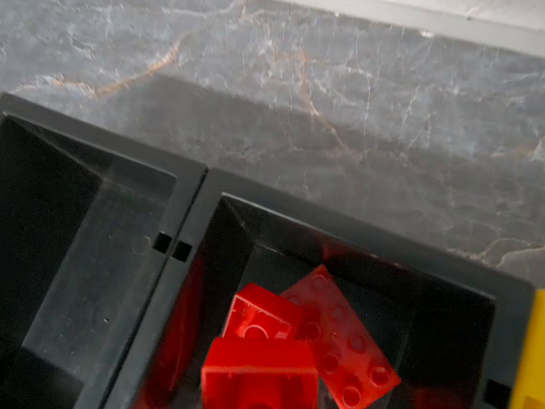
I want to know how far point column 370, row 297 is from the camera.
Answer: It's roughly 17.3 centimeters from the lens.
If I drew a straight line from point column 433, row 340 to point column 245, row 358, how long would it be?
Answer: About 9.3 centimeters apart.
How far does point column 477, row 142 sit from point column 29, row 64?
Answer: My estimate is 35.5 centimeters.
